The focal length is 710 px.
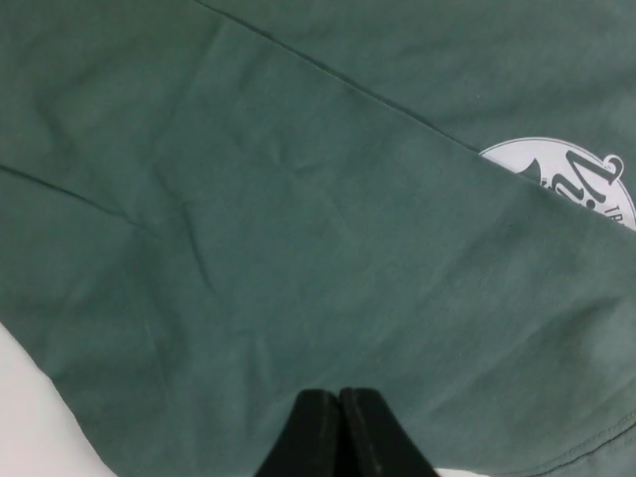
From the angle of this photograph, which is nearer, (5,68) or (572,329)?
(572,329)

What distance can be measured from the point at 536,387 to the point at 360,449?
8.73 inches

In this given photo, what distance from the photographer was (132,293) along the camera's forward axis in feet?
1.063

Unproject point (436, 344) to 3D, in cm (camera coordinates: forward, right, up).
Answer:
(30.0, 5.0, -4.5)

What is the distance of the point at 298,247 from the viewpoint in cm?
31.3

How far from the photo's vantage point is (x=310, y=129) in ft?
1.047

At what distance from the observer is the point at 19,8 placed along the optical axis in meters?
0.347

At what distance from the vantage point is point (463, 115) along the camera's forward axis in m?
0.310

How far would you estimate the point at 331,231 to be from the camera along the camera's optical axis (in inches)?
12.28

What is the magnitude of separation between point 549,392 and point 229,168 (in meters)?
0.168

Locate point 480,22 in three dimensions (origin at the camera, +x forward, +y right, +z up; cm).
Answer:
(31.4, 7.1, 9.4)

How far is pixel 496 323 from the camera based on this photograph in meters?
0.297

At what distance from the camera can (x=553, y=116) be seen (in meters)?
0.304

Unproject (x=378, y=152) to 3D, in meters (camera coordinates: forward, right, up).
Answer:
(0.313, 0.027, 0.038)

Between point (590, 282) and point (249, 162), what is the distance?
0.155 metres

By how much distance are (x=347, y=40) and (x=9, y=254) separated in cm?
18.6

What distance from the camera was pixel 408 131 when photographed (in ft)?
1.025

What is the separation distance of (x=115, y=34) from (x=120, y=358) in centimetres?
15.2

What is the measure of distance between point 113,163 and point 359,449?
10.50 inches
